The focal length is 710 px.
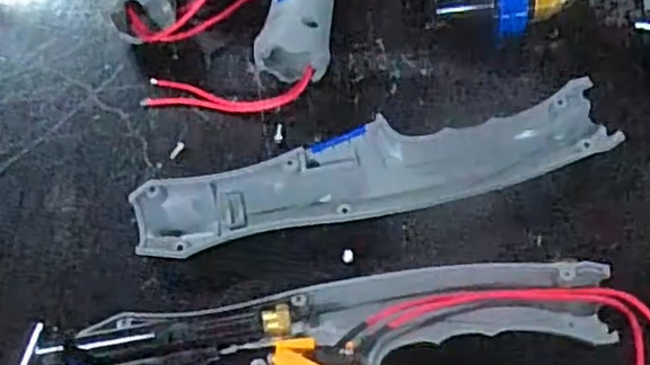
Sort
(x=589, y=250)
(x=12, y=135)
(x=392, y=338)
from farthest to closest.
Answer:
(x=12, y=135) → (x=589, y=250) → (x=392, y=338)

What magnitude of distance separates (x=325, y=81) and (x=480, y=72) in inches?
3.20

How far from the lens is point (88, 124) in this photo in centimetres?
36.6

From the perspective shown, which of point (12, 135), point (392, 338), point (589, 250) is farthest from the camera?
point (12, 135)

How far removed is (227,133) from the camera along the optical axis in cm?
36.1

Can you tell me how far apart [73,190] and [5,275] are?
5.1 centimetres

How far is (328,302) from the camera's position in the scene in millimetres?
318

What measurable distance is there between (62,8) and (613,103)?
29.9 cm

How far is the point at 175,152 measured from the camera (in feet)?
1.170

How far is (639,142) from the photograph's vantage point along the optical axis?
352mm

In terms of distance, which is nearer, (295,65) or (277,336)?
(277,336)

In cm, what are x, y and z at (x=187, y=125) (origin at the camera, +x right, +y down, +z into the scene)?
(-7.0, -2.9, 36.3)

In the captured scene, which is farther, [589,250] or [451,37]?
[451,37]

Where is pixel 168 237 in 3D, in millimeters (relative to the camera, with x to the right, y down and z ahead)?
(-74, 26, 336)

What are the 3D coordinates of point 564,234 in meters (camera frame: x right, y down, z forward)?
(0.114, 0.025, 0.336)

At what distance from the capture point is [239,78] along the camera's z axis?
1.232 ft

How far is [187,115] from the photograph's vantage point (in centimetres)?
36.6

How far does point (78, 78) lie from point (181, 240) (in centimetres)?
11.4

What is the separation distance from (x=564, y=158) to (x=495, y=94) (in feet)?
0.165

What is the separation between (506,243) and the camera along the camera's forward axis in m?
0.335

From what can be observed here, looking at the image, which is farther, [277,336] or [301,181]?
[301,181]

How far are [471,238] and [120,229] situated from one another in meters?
0.169

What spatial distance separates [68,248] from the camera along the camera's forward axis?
342 mm
